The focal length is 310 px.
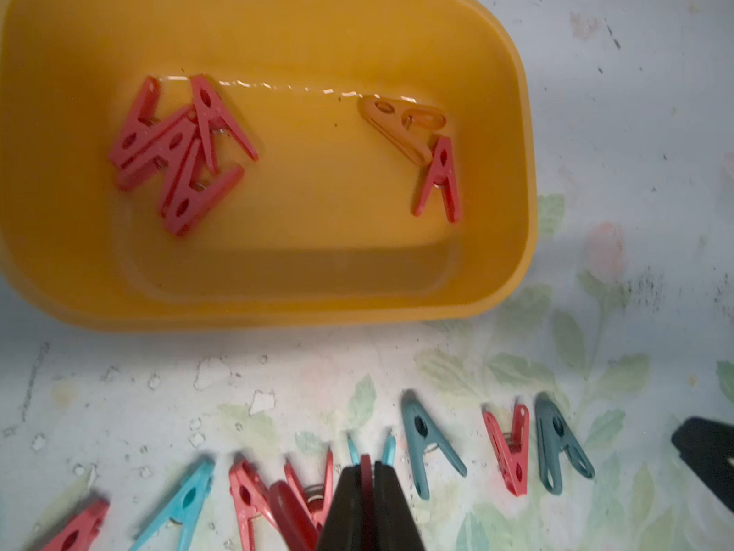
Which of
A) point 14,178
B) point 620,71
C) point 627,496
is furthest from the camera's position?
point 620,71

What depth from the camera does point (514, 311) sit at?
231 mm

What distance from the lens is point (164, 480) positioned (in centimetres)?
17.5

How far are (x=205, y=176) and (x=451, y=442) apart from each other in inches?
9.10

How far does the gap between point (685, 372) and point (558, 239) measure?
0.519ft

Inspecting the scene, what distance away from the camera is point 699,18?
30.4 centimetres

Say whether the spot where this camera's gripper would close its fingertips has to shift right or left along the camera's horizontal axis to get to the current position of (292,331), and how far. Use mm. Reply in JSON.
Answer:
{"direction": "left", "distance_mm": 48}

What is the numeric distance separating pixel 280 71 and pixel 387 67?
0.226ft

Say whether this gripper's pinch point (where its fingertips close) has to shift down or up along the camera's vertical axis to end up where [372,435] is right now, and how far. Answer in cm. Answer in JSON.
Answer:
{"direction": "down", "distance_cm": 4.4}

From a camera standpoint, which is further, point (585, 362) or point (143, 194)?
point (585, 362)

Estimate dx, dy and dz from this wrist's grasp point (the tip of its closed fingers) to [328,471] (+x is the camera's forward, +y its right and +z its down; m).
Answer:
(0.097, -0.024, 0.060)

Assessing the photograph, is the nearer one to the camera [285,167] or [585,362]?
[285,167]

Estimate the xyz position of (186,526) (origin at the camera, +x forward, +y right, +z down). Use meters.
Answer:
(0.167, -0.101, 0.132)

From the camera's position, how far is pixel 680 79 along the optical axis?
29.2cm

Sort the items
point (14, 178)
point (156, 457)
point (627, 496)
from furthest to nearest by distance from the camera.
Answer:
point (627, 496) → point (156, 457) → point (14, 178)

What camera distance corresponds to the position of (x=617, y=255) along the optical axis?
256 mm

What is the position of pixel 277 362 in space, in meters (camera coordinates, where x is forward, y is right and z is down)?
(0.194, -0.057, 0.052)

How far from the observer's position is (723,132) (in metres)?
0.296

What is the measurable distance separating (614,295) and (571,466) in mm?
131

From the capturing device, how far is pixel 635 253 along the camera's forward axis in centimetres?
26.0

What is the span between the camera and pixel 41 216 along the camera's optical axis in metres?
0.138

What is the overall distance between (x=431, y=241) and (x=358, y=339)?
0.083 meters

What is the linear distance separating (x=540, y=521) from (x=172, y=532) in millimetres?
247

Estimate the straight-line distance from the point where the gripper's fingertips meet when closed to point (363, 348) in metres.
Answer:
0.114

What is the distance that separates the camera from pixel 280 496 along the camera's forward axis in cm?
8.6

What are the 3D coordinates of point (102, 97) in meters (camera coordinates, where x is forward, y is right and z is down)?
(0.177, -0.147, -0.092)

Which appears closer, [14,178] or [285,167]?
[14,178]
